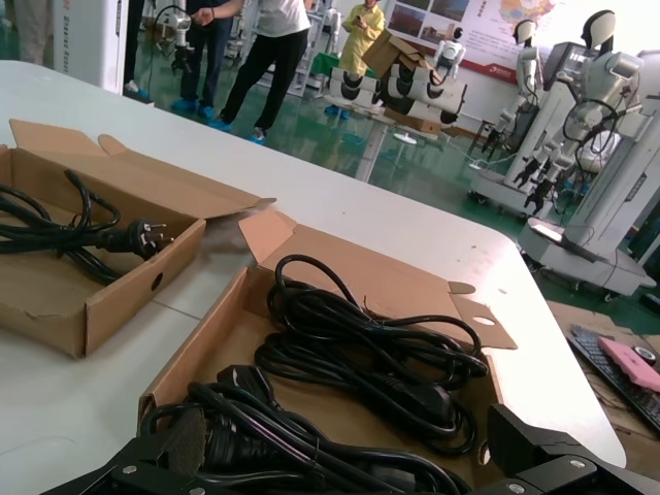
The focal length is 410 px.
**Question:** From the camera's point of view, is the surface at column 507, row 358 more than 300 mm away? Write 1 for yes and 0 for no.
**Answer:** 1

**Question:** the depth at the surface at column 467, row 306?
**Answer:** 496 mm

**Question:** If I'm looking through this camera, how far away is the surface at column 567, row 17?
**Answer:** 3939 mm

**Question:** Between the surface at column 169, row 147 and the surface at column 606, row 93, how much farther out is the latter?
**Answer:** 1383 mm

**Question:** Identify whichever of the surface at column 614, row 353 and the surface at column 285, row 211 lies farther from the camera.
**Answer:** the surface at column 614, row 353

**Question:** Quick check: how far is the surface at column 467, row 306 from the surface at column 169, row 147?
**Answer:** 557 mm

